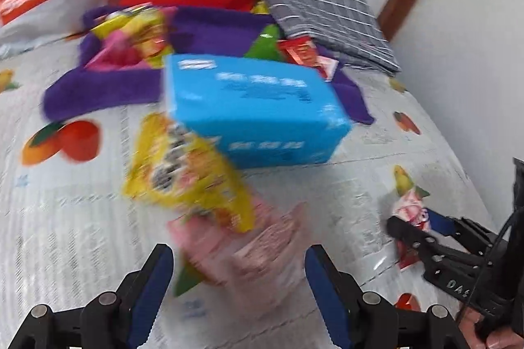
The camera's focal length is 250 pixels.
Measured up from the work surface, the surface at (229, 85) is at 5.9 centimetres.
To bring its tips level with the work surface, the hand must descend 3.8 centimetres.
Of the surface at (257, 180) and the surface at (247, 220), the surface at (257, 180) is lower.
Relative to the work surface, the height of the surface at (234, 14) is 3.2 centimetres.
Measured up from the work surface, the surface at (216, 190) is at 4.2 centimetres.
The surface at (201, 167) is 4.8 centimetres above the work surface.
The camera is 16.3 centimetres above the work surface.
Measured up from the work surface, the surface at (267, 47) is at 4.2 centimetres.
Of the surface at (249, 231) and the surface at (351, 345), the surface at (249, 231) is lower.
